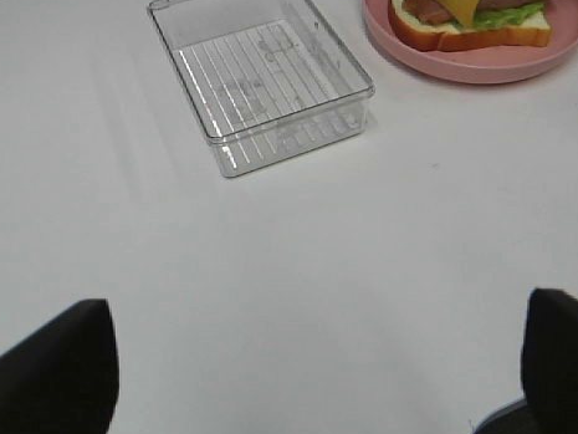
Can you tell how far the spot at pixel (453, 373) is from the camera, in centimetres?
36.6
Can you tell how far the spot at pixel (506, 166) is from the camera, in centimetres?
45.9
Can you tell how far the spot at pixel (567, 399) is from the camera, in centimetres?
10.4
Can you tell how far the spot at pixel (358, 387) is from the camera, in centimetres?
36.5
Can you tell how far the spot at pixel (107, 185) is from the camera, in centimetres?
47.3
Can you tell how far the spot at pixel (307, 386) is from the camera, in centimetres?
36.8
